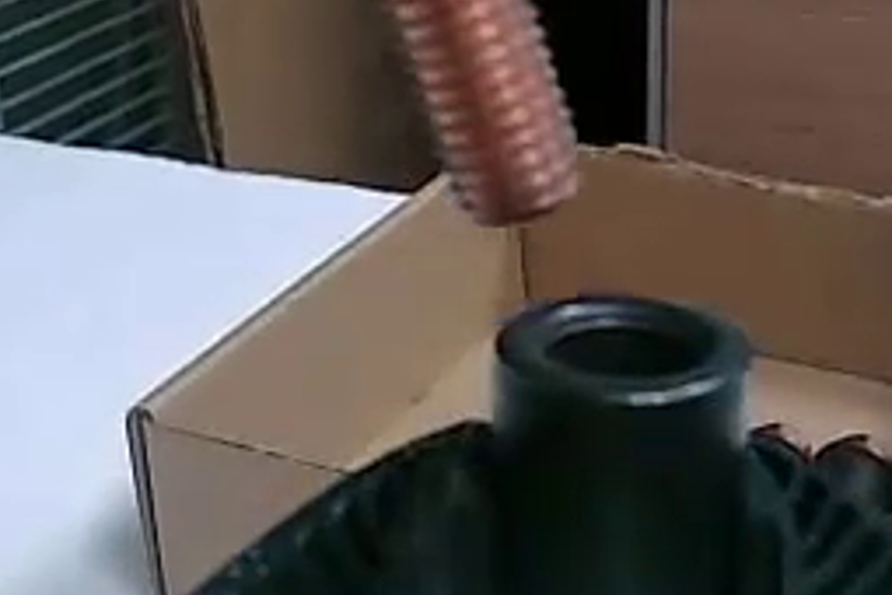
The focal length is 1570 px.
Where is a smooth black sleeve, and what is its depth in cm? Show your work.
Location: (624, 456)
Opposite edges: (502, 555), (743, 561)
Apparent size = √((743 − 502)² + (561 − 555)²) = 241 px
Real size ≈ 2.0 cm
Distance = focal length × real size ÷ apparent size = 1570 × 2.0 ÷ 241 = 13.0 cm
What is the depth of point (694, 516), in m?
0.126
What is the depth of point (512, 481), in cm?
12.7
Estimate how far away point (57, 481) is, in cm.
39.7
